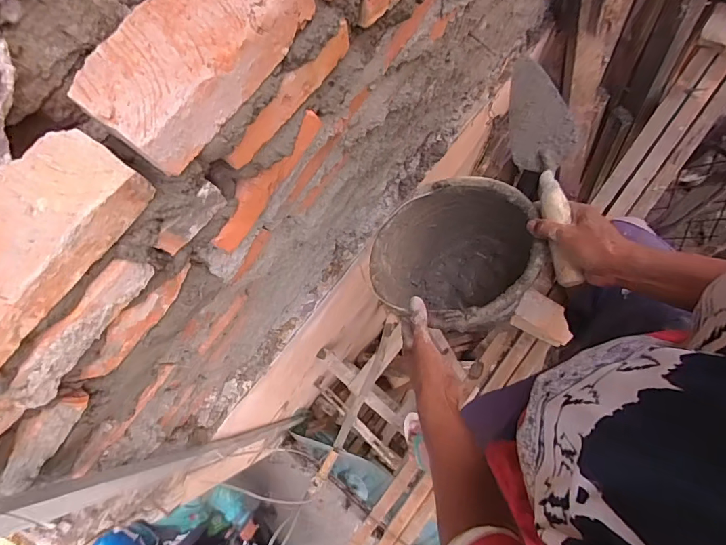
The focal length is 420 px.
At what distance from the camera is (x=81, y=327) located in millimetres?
339

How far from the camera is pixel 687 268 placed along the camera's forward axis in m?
0.457

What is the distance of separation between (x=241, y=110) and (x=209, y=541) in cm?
256.9

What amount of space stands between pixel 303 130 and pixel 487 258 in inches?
17.54

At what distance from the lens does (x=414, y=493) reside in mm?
1375

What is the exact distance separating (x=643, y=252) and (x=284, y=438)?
1.369 m

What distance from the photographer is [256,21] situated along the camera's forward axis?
0.986 feet

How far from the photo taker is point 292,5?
0.314m

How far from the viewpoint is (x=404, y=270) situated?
2.434ft

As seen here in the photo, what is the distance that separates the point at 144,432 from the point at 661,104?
4.578 ft

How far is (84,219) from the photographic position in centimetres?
28.3

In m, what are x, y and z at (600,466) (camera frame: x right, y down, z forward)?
(0.128, 0.104, 0.228)

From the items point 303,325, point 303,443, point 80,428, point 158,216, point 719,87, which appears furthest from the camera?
point 303,443

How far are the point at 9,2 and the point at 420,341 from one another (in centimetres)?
49.1

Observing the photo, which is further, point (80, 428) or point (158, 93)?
point (80, 428)

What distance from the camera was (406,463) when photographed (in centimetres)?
137.7

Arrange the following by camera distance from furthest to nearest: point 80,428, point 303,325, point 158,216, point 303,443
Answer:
point 303,443
point 303,325
point 80,428
point 158,216

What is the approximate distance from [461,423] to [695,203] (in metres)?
1.786

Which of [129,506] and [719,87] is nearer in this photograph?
[129,506]

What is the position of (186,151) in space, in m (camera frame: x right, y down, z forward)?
(-0.132, -0.091, 0.318)

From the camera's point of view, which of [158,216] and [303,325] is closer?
[158,216]

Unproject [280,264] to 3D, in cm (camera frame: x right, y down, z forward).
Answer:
(-12.2, -1.2, 62.4)

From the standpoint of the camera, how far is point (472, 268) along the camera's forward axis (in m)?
0.754
